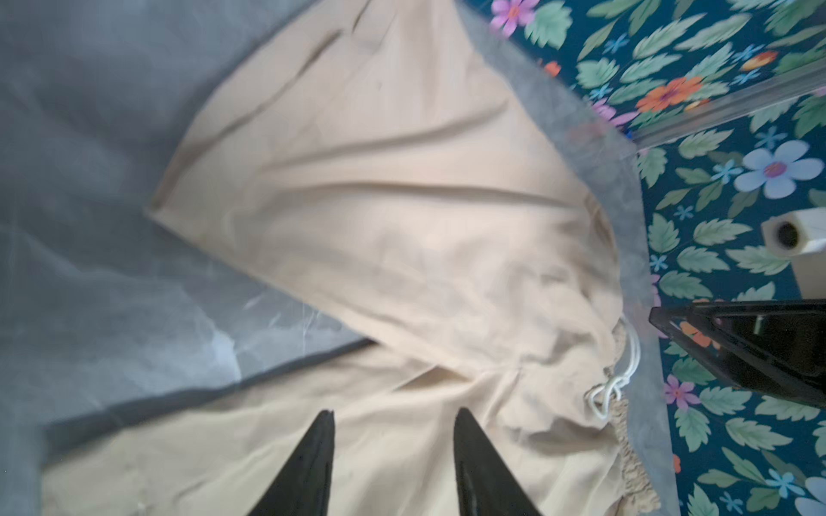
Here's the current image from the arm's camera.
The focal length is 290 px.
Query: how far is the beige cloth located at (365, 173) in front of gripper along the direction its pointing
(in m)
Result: approx. 0.158 metres
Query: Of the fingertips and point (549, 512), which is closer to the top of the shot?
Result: the fingertips
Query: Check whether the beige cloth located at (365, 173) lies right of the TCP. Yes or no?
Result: no
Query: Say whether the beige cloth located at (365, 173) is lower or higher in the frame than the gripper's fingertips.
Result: higher
